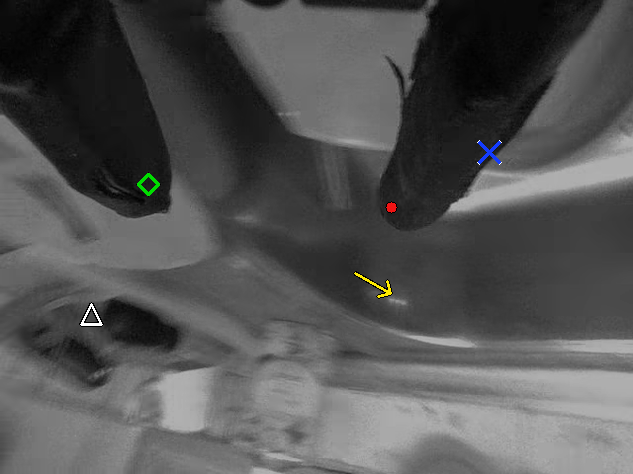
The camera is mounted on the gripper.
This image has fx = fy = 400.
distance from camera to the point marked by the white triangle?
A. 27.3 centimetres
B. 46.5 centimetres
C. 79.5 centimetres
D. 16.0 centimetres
B
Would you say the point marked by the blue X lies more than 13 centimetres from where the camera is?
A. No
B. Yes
A
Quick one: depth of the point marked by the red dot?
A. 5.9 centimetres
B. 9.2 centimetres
B
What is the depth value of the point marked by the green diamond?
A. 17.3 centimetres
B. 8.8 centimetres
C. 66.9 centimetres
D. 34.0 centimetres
B
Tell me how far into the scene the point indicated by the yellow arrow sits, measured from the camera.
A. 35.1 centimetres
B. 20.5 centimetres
A
